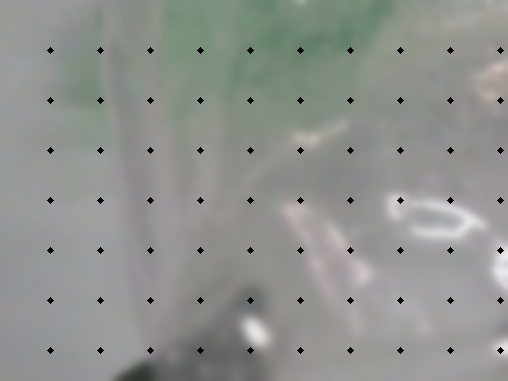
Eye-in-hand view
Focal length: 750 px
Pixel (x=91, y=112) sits 413 mm from the camera.
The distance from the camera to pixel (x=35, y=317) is 420 mm.
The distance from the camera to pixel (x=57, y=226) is 417 mm.
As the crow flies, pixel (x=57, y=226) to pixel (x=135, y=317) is 64 mm.
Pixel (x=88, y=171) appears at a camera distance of 412 mm.
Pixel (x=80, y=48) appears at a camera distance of 418 mm.
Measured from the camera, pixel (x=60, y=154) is 419 mm away.
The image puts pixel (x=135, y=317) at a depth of 399 mm.
